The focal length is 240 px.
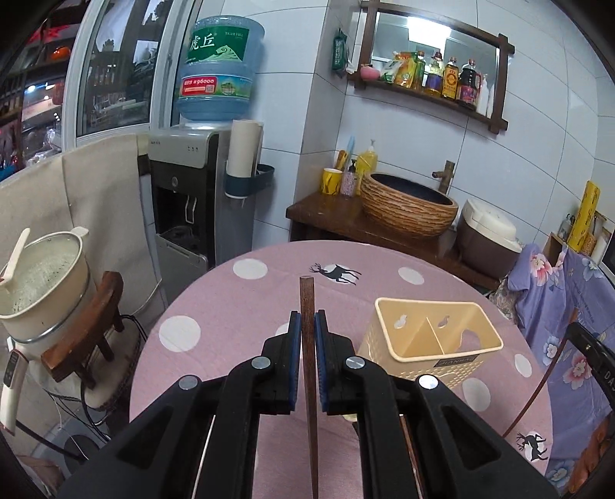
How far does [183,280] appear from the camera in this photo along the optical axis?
851 millimetres

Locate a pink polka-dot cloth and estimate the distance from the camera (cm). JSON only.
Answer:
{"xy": [215, 307], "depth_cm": 36.9}

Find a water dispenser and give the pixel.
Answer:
[192,192]

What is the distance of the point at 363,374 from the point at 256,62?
88.6cm

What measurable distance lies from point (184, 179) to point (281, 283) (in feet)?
1.573

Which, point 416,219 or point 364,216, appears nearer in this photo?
point 416,219

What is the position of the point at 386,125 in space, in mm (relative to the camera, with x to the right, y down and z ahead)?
(366, -615, 931)

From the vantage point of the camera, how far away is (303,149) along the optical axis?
30.06 inches

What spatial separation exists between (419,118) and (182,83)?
3.207 feet

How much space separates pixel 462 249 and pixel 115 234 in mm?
1208

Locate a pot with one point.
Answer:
(35, 280)

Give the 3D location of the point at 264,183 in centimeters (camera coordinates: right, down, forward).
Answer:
(-14.2, -24.4, 73.7)

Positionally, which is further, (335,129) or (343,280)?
(335,129)

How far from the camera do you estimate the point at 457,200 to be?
95.2 cm

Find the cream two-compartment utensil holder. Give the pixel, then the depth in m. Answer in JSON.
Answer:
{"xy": [430, 337], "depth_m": 0.215}

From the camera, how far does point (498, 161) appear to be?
772 mm

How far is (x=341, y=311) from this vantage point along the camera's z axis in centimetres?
40.9

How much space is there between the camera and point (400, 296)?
46.9 cm

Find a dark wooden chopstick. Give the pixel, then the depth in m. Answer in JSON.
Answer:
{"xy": [307, 307], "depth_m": 0.121}

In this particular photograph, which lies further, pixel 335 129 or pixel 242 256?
pixel 335 129

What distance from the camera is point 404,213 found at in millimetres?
687

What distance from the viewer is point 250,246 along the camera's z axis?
3.337 ft
